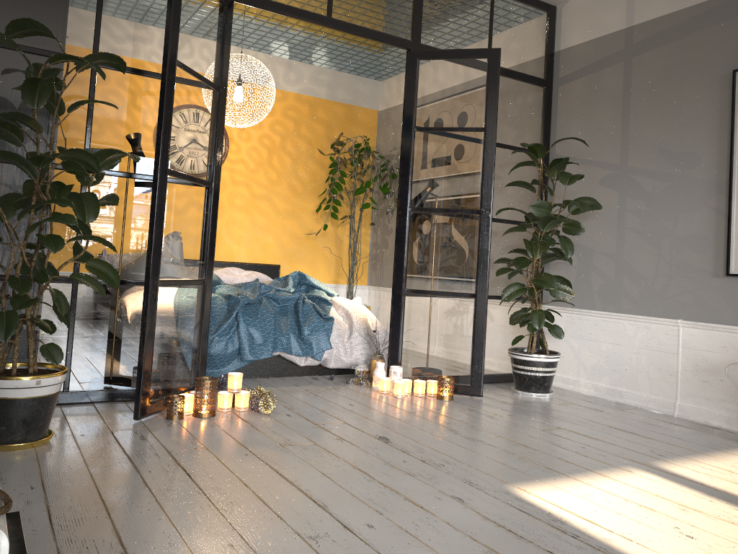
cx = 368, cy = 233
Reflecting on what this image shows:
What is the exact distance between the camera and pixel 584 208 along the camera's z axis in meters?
3.89

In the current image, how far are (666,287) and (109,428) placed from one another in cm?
338

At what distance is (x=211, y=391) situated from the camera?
10.5 ft

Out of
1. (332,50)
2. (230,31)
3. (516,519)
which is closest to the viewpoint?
(516,519)

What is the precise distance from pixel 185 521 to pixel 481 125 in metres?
3.11

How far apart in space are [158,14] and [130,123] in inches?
25.1

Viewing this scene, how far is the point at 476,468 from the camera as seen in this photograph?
8.67 ft

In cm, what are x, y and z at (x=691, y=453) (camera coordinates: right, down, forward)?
(157, 107, 310)

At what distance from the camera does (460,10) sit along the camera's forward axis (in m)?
4.66

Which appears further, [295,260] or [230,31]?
[295,260]

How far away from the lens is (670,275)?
411cm

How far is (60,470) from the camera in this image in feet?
7.54

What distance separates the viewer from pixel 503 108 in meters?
4.86

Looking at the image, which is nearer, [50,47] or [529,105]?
[50,47]

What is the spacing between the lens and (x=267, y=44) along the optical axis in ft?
21.0

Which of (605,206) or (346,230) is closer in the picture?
(605,206)

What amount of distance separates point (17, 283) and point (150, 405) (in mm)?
936

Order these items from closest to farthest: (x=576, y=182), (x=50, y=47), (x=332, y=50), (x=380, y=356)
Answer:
(x=50, y=47) < (x=380, y=356) < (x=576, y=182) < (x=332, y=50)

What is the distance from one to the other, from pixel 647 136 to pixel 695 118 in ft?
1.15

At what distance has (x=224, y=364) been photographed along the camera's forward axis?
415 centimetres

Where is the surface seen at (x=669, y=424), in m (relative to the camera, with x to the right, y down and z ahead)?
(1.76, 1.12, 3.73)

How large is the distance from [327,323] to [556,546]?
274 centimetres

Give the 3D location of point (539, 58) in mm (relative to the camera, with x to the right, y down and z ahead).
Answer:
(1353, -1384, 5060)
